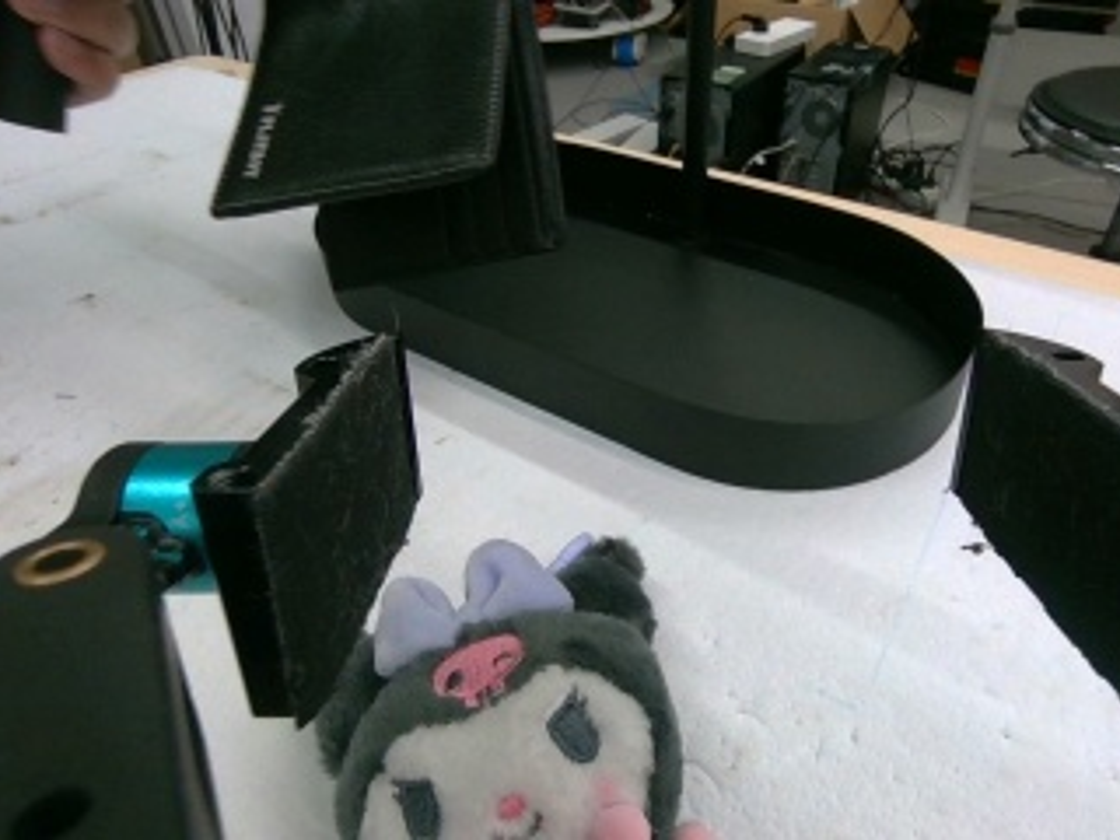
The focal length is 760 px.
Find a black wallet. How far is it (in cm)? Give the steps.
Pixel: (393, 131)
Opposite edges: (236, 138), (551, 138)
Apparent size = 551 - 236 = 315 px
Actual size: about 10.4 cm
Depth = focal length * actual size / apparent size = 760 * 10.4 / 315 = 25.1 cm
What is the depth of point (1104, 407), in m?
0.081
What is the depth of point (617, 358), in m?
0.308
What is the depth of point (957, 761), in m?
0.183
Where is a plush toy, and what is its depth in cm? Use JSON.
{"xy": [498, 726], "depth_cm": 13.6}
